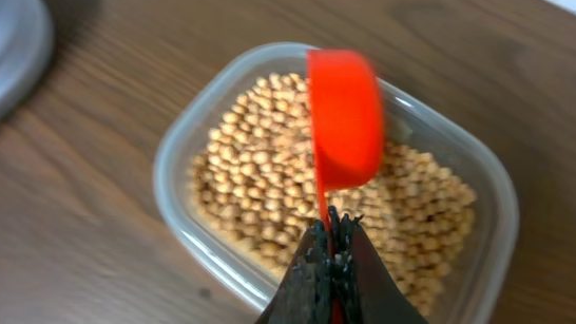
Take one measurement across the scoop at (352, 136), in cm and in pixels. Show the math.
Actual size ≈ 2.6 cm
Opposite edges: (312, 139), (382, 134)
Size in pixels = √((382 - 312)² + (139 - 134)²) = 70 px
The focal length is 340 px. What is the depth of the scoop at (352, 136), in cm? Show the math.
Depth = focal length × actual size / size in pixels = 340 × 2.6 / 70 = 12.6 cm
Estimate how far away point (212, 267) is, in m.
0.146
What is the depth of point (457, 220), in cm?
17.6
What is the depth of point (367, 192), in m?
0.183
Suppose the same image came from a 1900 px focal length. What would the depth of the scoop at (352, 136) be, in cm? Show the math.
Depth = focal length × actual size / size in pixels = 1900 × 2.6 / 70 = 70.6 cm
